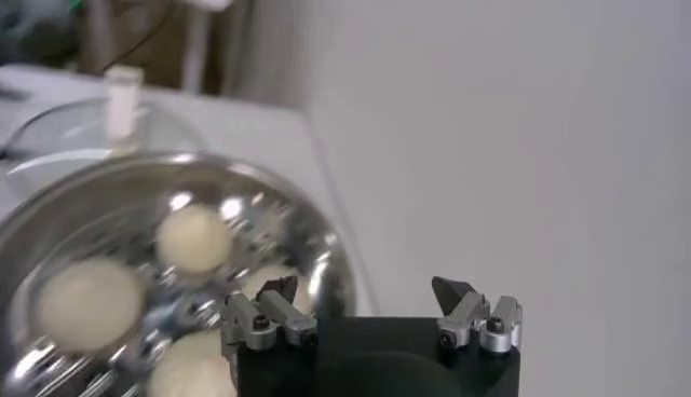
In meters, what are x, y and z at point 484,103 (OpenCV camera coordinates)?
(0.173, -0.125, 0.453)

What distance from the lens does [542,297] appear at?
0.360 meters

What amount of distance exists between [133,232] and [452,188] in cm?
39.4

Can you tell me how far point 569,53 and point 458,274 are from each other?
284mm

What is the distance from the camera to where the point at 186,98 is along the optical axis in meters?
0.711

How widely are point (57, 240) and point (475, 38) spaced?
53.1 cm

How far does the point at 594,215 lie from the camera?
0.318 metres

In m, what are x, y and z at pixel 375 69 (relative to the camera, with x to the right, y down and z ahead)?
(0.051, -0.261, 0.707)

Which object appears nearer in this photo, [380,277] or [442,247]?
[442,247]

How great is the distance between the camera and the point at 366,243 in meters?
0.655

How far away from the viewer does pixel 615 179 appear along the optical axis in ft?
0.997

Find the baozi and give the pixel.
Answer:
(195, 238)

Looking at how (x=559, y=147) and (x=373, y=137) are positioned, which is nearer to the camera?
(x=559, y=147)

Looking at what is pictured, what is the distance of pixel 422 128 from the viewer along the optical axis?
569mm

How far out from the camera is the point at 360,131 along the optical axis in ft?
2.396

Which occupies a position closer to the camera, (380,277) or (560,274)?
(560,274)

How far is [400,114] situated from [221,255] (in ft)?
1.314

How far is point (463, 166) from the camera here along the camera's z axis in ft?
1.567
